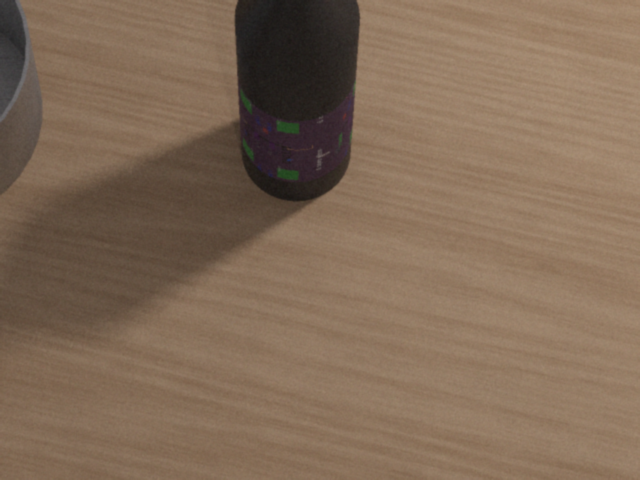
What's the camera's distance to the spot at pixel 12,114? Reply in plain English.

The depth is 155cm.

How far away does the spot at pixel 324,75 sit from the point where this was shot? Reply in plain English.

Maybe 144cm.

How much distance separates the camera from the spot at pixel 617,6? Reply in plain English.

171cm from the camera.

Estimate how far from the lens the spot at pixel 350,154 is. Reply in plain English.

The depth is 165cm.

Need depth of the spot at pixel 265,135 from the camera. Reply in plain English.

Roughly 154cm.

